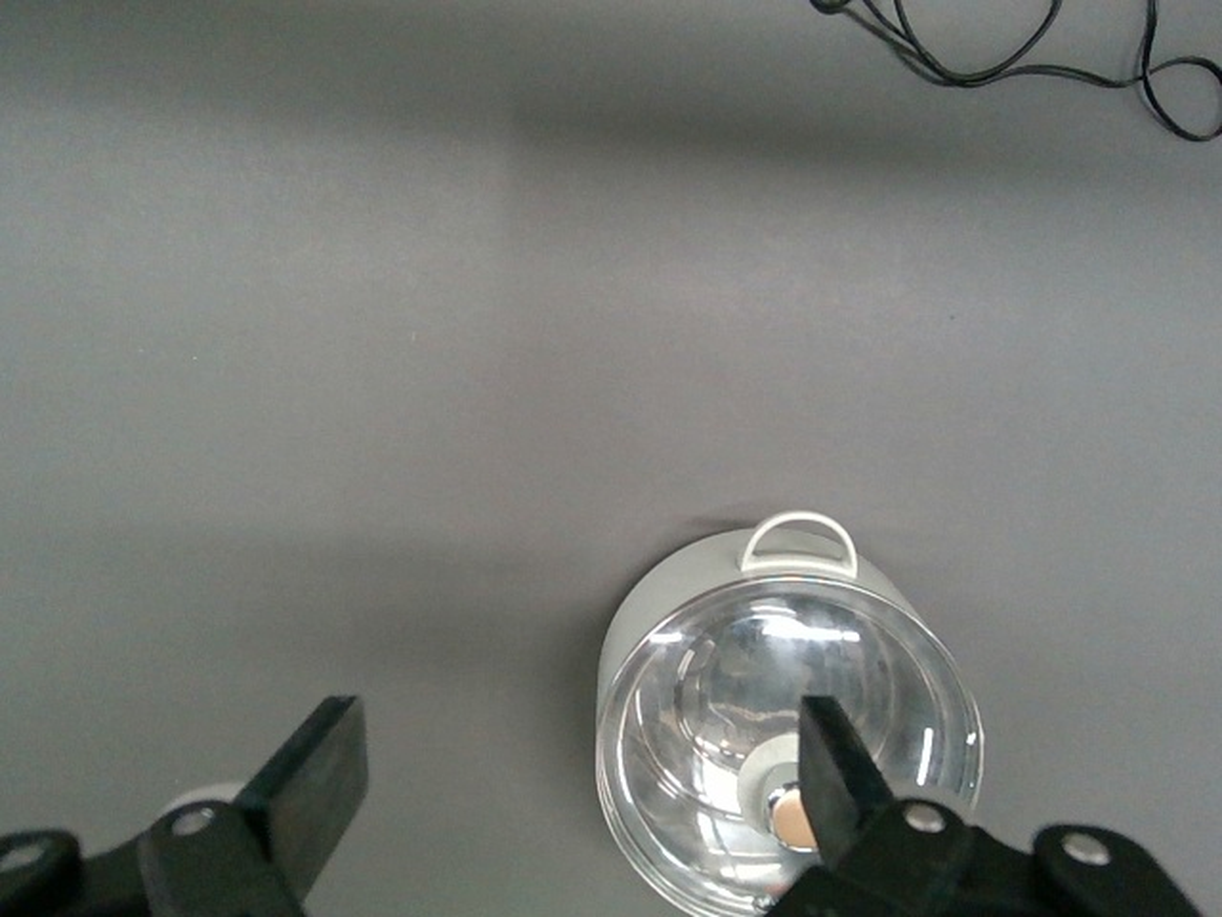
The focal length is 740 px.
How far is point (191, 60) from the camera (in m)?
0.53
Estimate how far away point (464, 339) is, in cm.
55.6
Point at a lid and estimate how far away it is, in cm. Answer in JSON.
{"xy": [697, 721], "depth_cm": 57.1}
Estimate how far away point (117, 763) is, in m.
0.61
